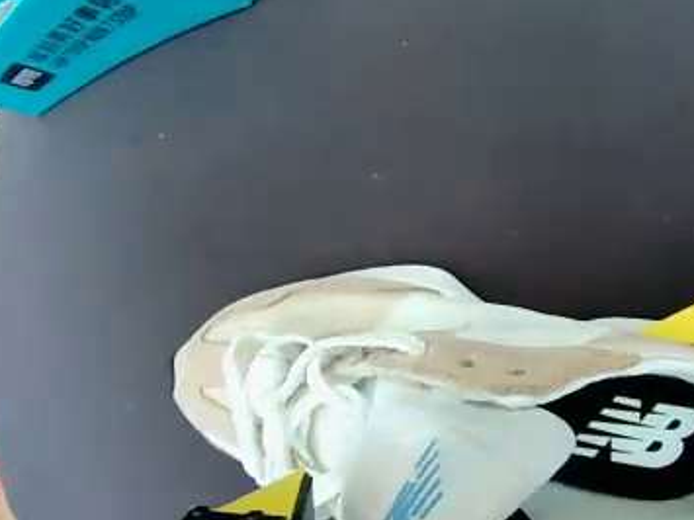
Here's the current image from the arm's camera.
1. What's nearer the camera in this picture, pixel (x=116, y=77) or the black insole near (x=636, y=433)?
Options: the black insole near (x=636, y=433) | pixel (x=116, y=77)
the black insole near (x=636, y=433)
2. In this image, which is closer: pixel (x=446, y=186) or pixel (x=691, y=331)?
Options: pixel (x=446, y=186) | pixel (x=691, y=331)
pixel (x=691, y=331)
3. Distance of pixel (x=593, y=284) from the lens?
Options: 12.6 in | 6.8 in
6.8 in
4. Which has more distance from the camera: pixel (x=417, y=94) or pixel (x=212, y=479)?
Options: pixel (x=212, y=479) | pixel (x=417, y=94)
pixel (x=212, y=479)
5. Tell me the distance from the camera to pixel (x=546, y=247).
Options: 1.3 in | 4.1 in | 2.3 in | 7.2 in
7.2 in
